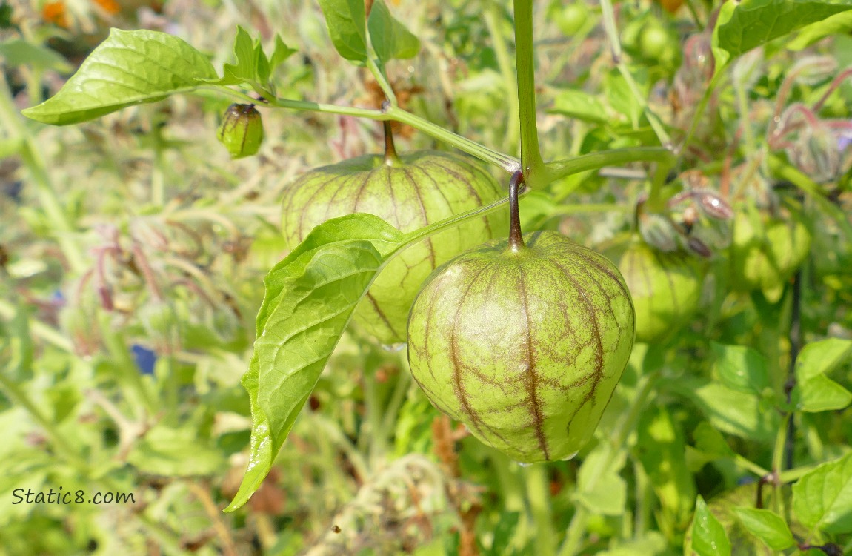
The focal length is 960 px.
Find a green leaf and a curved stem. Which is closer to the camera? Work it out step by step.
Green leaf: at (305, 327), depth ≈ 16.7 cm
Curved stem: at (455, 139), depth ≈ 19.5 cm
Compare the depths: 16.7 < 19.5
Answer: green leaf
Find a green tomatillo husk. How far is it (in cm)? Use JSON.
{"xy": [404, 210], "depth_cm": 21.2}
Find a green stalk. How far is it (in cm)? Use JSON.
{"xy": [600, 162], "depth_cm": 20.2}
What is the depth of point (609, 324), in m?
0.184
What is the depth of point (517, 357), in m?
0.180
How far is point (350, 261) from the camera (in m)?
0.173
